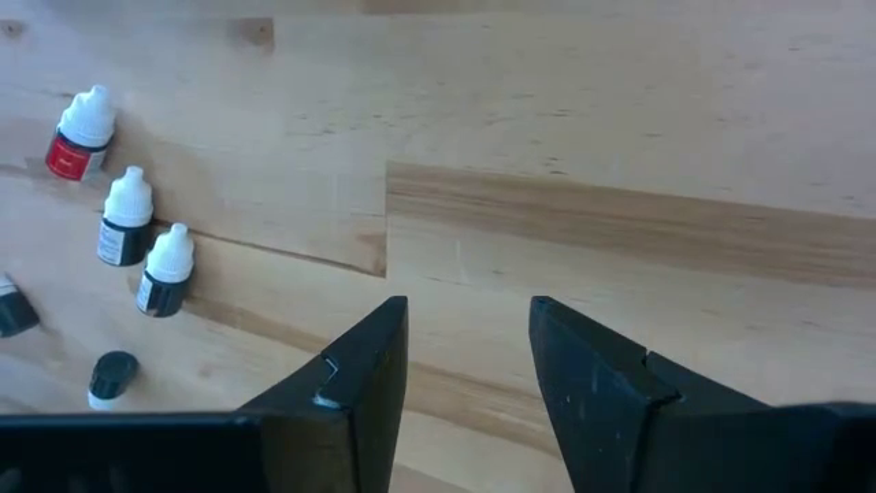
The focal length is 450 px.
Which vertical rule-of-thirds line is the white-capped bottle at <162, 282> nearer to: right or left? Format: JSON
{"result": "left"}
Which edge of the photo, left or right, is the white cap at <171, 255> nearer to? Format: JSON
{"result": "left"}
